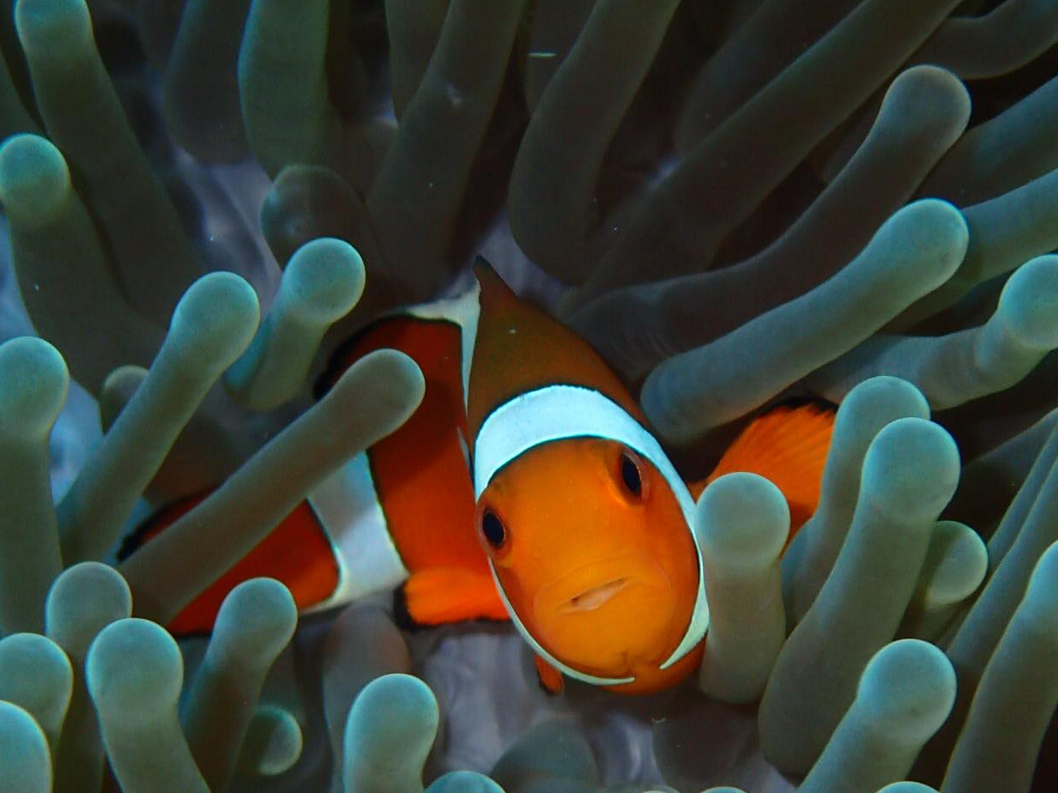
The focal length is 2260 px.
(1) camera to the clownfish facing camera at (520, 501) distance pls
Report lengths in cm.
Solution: Roughly 16.4 cm.
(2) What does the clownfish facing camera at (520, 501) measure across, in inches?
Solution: The clownfish facing camera at (520, 501): about 1.2 in.
